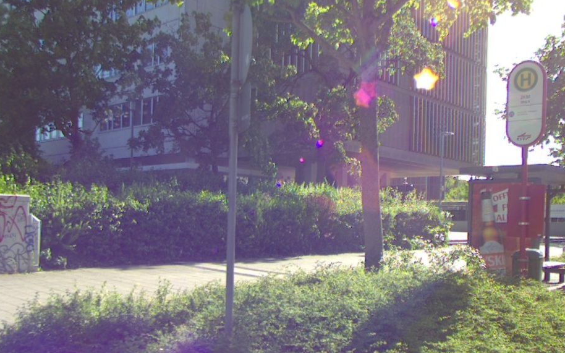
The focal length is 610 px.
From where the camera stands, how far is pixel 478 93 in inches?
1903

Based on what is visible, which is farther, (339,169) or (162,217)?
(339,169)

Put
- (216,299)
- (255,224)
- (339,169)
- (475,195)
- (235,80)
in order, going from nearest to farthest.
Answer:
(235,80) → (216,299) → (475,195) → (255,224) → (339,169)

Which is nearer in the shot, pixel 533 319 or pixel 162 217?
pixel 533 319

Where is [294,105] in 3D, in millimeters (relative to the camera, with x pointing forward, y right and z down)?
(22569, 390, -2461)

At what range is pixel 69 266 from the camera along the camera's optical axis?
41.5 feet

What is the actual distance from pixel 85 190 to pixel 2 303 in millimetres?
5971

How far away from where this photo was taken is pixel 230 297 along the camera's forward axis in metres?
5.73

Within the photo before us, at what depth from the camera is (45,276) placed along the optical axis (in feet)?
35.9

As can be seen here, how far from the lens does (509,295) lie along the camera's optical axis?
682 centimetres

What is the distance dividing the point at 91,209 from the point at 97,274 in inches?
91.0

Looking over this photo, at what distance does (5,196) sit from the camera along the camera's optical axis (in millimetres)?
11457

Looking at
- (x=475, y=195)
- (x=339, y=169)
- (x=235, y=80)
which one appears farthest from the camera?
(x=339, y=169)

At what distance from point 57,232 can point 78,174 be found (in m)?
3.95

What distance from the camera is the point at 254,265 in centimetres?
1454

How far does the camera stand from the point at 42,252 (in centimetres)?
1227

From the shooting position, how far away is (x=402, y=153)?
39874mm

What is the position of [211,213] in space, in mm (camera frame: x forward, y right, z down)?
(16197, -1904, 954)

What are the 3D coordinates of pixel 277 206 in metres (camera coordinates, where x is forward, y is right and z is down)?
(18.29, -0.19, 0.86)

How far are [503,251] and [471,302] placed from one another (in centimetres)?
599

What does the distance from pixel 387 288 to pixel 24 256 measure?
8.28 m

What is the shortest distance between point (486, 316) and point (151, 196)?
10.2 meters

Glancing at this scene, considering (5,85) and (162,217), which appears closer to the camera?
(162,217)
